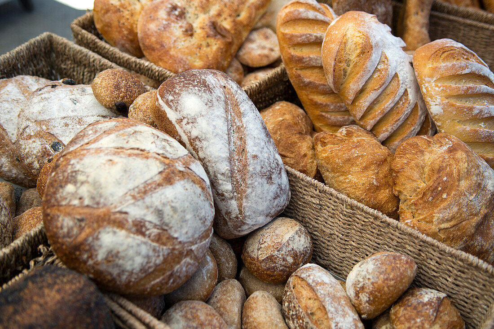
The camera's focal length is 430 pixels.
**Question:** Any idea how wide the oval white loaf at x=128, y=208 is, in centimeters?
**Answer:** 22.5

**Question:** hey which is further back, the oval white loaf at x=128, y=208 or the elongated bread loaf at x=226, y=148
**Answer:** elongated bread loaf

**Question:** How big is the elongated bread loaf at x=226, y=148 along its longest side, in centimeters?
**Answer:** 26.7

